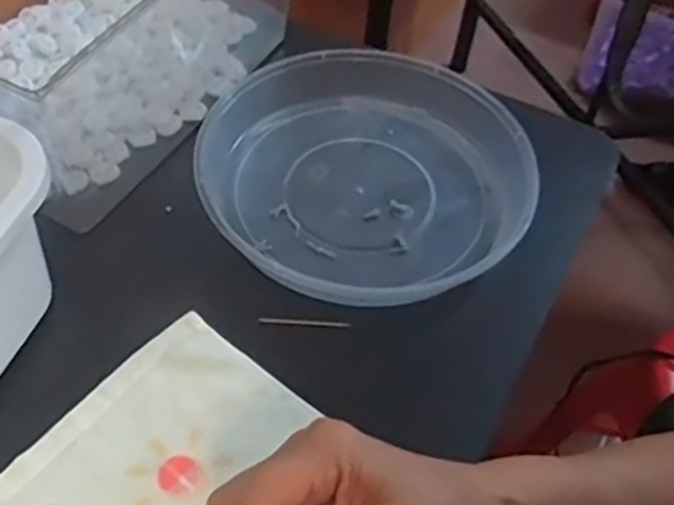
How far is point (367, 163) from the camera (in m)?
0.527
